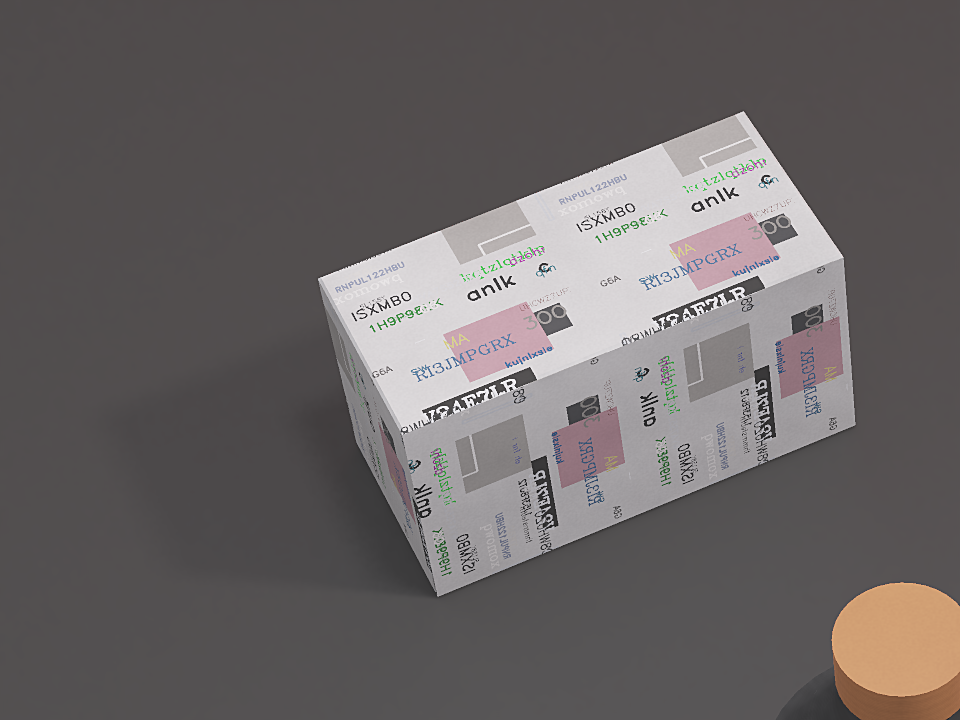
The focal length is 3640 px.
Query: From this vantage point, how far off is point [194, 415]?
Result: about 41.8 inches
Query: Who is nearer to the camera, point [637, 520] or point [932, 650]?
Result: point [932, 650]
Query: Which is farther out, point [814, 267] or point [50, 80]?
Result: point [50, 80]
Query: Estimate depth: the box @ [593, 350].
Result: about 37.9 inches
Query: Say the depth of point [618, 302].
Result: about 38.3 inches
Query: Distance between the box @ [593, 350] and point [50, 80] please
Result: about 10.8 inches
